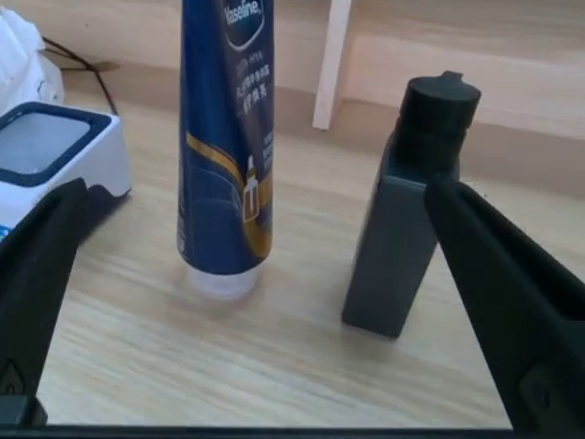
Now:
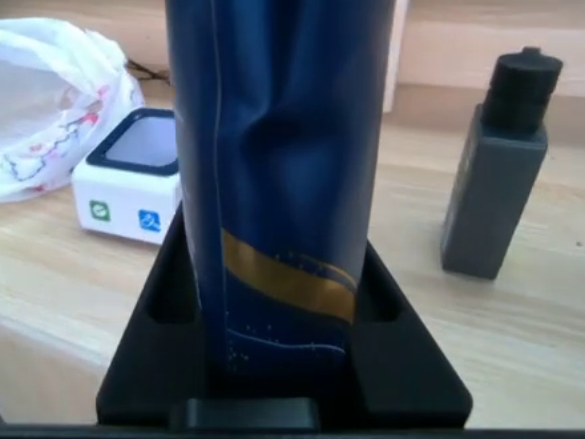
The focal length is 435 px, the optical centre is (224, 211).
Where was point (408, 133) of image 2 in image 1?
[344, 156]
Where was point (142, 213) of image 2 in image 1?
[0, 228]
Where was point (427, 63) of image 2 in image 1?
[374, 80]
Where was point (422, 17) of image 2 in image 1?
[368, 30]
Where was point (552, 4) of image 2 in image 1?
[502, 30]
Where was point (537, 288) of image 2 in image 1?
[445, 350]
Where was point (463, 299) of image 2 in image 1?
[359, 360]
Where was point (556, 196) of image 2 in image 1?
hidden
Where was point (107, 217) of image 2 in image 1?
out of view
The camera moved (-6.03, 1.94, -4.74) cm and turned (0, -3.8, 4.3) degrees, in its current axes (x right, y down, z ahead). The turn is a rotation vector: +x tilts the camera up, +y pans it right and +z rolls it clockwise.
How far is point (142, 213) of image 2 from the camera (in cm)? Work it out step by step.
Same point in image 1: (0, 228)
Lens distortion: small
Corrected for the turn = (0, 228) rotated by (0, 3.8, -4.3) degrees = (37, 243)
Shift in x = 37 - 142 = -105 px
Pixels from centre = 37 - 224 = -187 px
Depth = (focal length * move right - pixels from centre * move ahead) / shift = (435 * (-6.03) - (-187) * (-4.74)) / (-105) = (-2623.05 - 886.38) / (-105) = -3509.43 / (-105) = 33.4 cm
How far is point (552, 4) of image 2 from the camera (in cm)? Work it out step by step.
Same point in image 1: (502, 30)
Lens distortion: too large to triangulate
Estimated depth: about 47.2 cm
